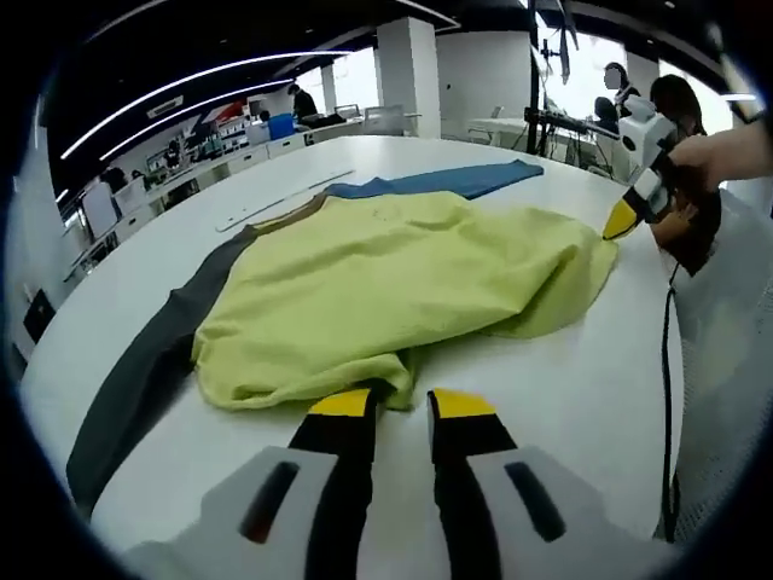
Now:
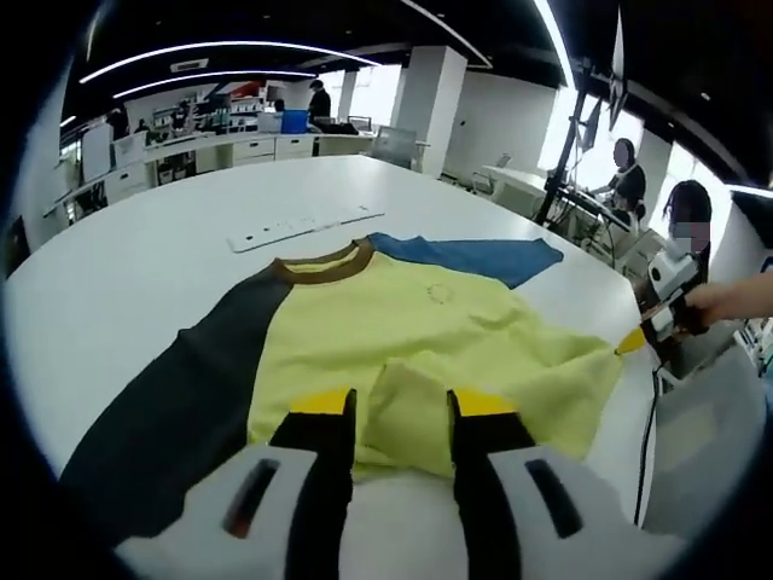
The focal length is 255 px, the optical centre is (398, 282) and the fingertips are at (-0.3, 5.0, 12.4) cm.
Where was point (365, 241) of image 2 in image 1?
[323, 192]
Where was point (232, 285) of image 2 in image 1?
[212, 250]
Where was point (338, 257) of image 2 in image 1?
[298, 209]
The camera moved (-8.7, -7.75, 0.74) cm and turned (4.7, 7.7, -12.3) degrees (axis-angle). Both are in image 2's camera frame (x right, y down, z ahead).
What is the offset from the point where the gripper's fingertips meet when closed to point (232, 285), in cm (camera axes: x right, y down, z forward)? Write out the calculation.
Match in image 1: (212, 250)
Lens distortion: too large to triangulate
Depth by eye ≈ 23.9 cm
Right of the camera ≈ -18.4 cm
Down from the camera ≈ 0.3 cm
Offset = (right, down, depth) - fingertips = (-18.4, 0.3, 23.9) - (-0.3, 5.0, 12.4) = (-18.1, -4.7, 11.5) cm
Between the fingers? no
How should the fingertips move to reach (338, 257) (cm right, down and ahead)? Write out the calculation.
Match in image 1: (298, 209)
Lens distortion: too large to triangulate
Depth by eye ≈ 31.1 cm
Right of the camera ≈ -7.5 cm
Down from the camera ≈ -3.1 cm
Offset = (right, down, depth) - fingertips = (-7.5, -3.1, 31.1) - (-0.3, 5.0, 12.4) = (-7.2, -8.1, 18.7) cm
Between the fingers? no
